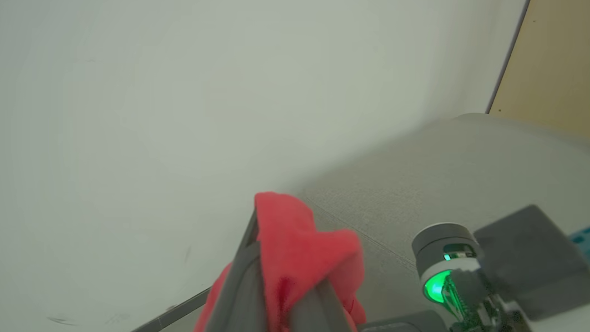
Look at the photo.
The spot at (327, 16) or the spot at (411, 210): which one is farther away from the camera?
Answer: the spot at (327, 16)
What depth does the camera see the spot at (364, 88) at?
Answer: 79.6 centimetres
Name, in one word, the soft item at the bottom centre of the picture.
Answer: Cloth
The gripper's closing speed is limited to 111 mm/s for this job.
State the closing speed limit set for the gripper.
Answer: The gripper's closing speed limit is 111 mm/s.
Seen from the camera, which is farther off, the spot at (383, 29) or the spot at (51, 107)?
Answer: the spot at (383, 29)
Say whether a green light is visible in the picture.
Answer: Yes, it is.
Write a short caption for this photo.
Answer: Gripper holding red cloth
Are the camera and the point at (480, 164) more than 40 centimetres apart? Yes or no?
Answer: yes
